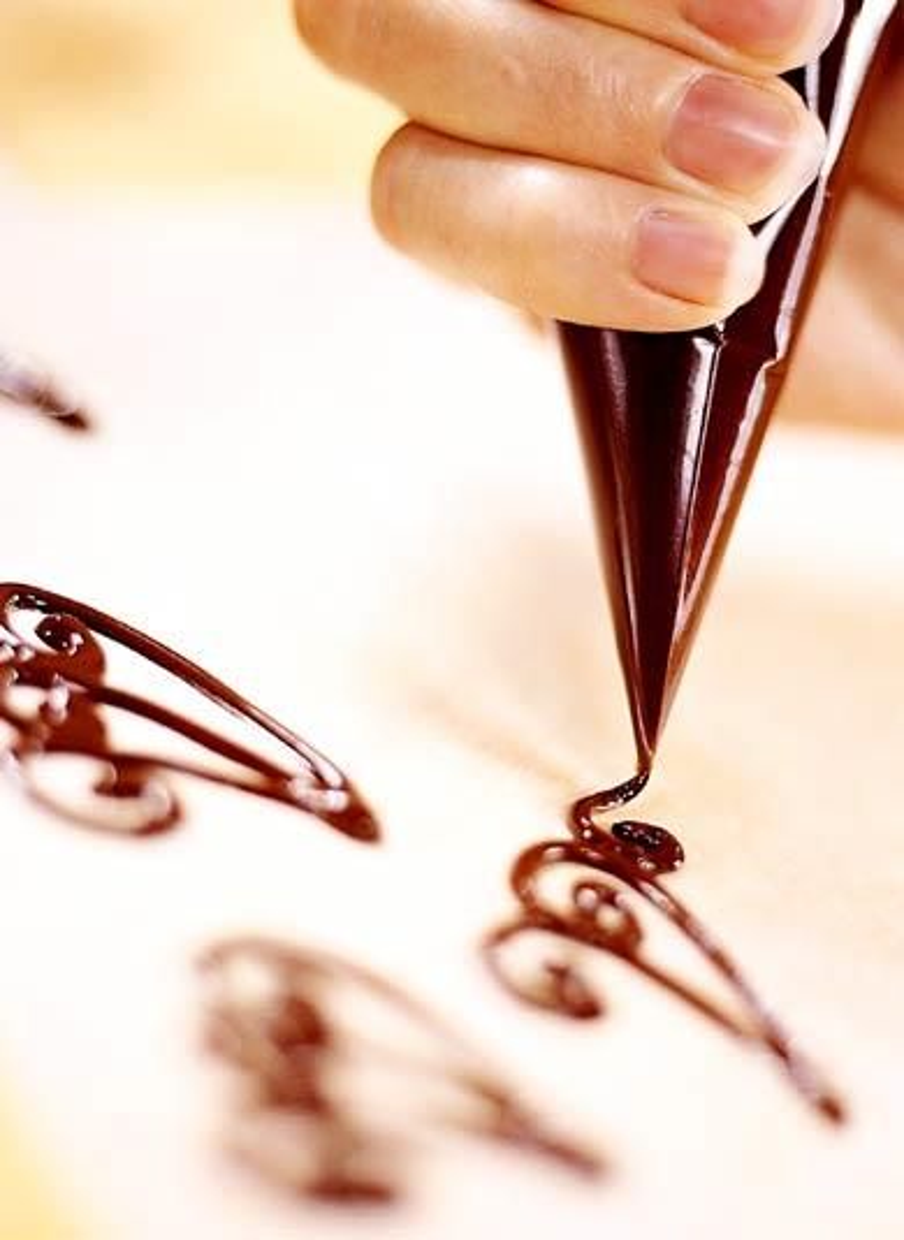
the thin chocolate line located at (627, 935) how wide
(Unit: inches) 0.9
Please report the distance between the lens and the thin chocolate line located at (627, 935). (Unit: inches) 12.6
